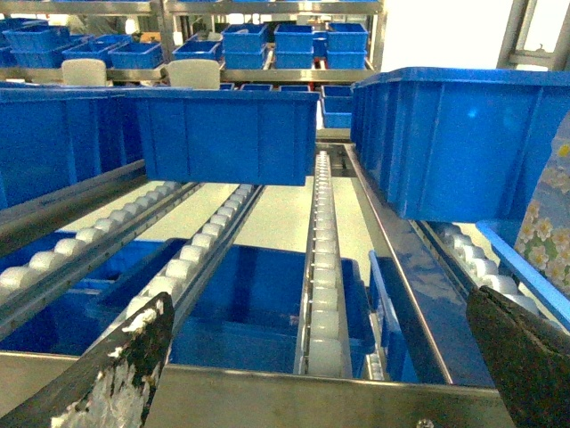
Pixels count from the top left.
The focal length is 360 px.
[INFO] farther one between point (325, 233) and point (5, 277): Point (325, 233).
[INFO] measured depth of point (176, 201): 0.675 metres.
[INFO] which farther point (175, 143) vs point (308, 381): Point (175, 143).
